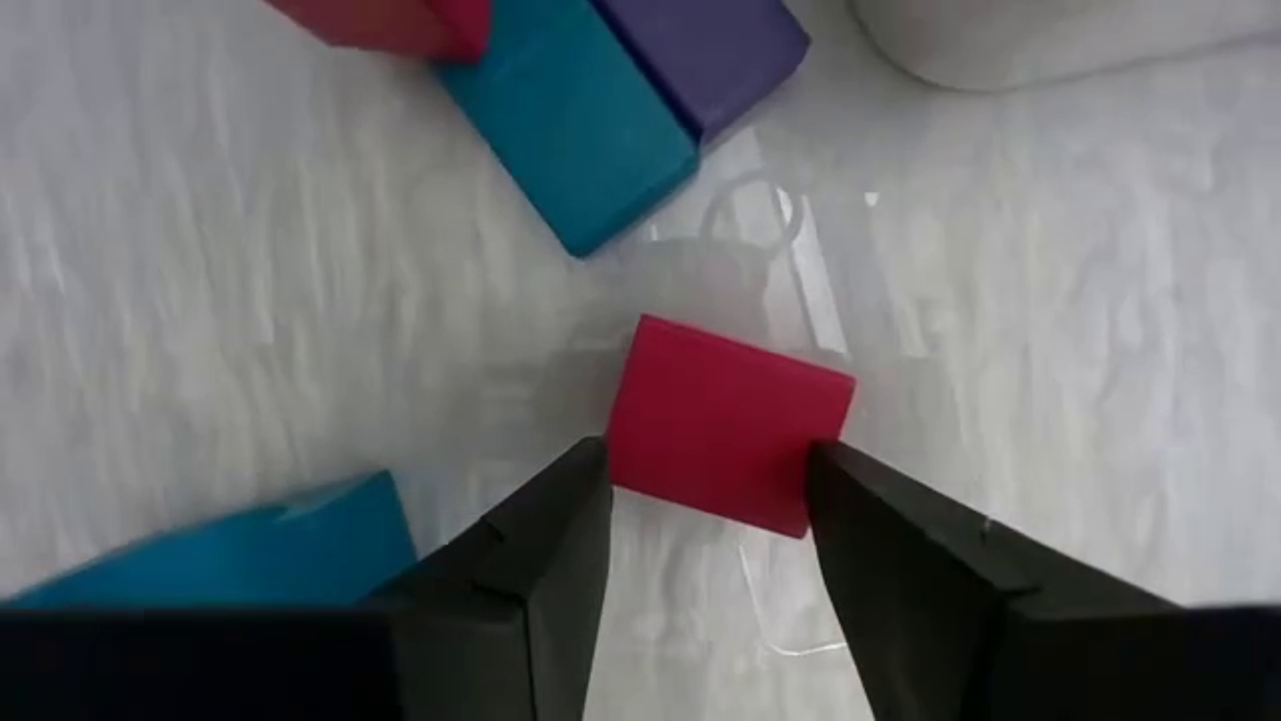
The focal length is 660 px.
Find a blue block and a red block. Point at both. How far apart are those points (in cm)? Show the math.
Blue block: pixel (571, 121), depth ≈ 11.5 cm
Red block: pixel (727, 423), depth ≈ 10.9 cm
Offset in the image plane ≈ 5.9 cm
Depth offset = 11.5 - 10.9 = 0.6 cm
Distance = √(offset in the image plane² + depth offset²) = √(5.9² + 0.6²) = 5.9 cm
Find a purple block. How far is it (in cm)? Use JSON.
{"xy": [701, 45], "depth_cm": 11.3}
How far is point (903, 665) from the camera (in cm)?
7.5
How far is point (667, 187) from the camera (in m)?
0.120
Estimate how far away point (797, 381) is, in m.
0.107
